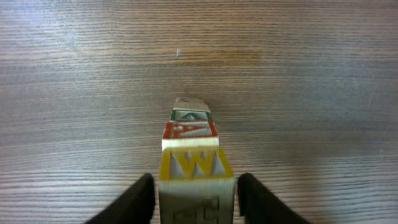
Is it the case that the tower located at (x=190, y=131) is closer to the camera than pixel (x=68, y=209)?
yes
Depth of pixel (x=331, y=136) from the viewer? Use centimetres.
24.1
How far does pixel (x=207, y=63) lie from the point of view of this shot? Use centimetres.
20.9
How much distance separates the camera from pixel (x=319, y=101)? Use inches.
9.0
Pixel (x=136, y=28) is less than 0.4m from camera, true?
yes
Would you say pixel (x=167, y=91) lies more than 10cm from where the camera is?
yes
